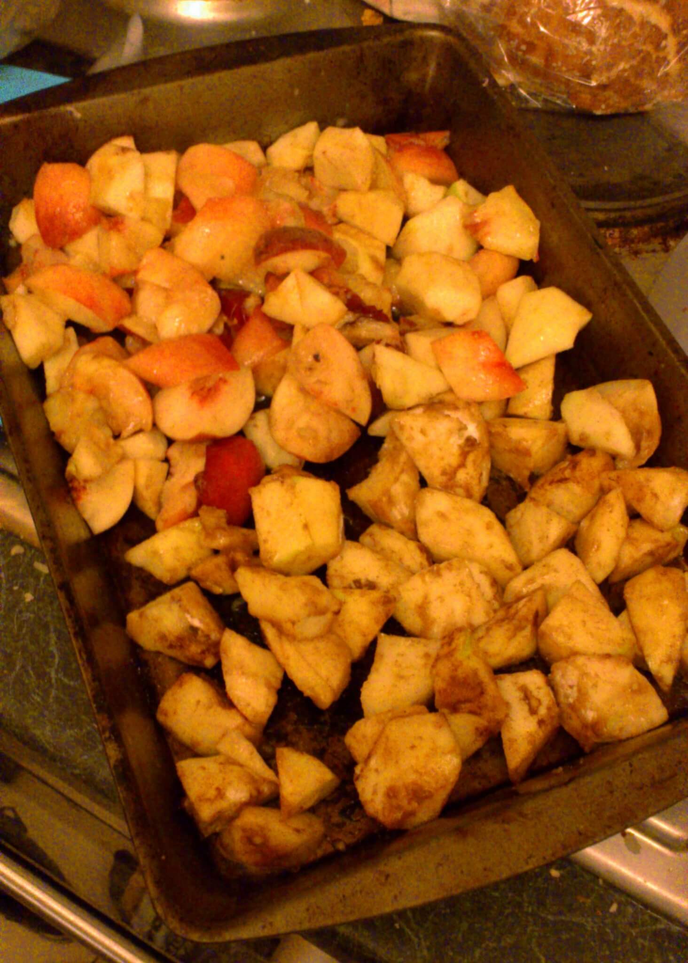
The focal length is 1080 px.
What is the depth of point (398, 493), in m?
0.434
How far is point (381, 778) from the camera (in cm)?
36.8
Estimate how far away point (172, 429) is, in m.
0.443
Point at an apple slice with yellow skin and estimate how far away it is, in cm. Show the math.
Position in the image: (81, 296)
Edges: (30, 275), (128, 314)
Size in the image = √((128 − 30)² + (314 − 275)²) = 105 px
Actual size ≈ 4.5 cm
Depth = focal length × actual size / size in the image = 1080 × 4.5 / 105 = 46.3 cm
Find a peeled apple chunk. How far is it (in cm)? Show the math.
Position in the image: (604, 699)
Edges: (550, 678), (665, 721)
Size in the image = √((665 − 550)² + (721 − 678)²) = 123 px
Actual size ≈ 4.4 cm
Depth = focal length × actual size / size in the image = 1080 × 4.4 / 123 = 38.6 cm
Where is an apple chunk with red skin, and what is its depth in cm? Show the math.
Position in the image: (206, 406)
Edges: (155, 421), (255, 391)
Size in the image = √((255 − 155)² + (421 − 391)²) = 104 px
Actual size ≈ 4.3 cm
Depth = focal length × actual size / size in the image = 1080 × 4.3 / 104 = 44.7 cm
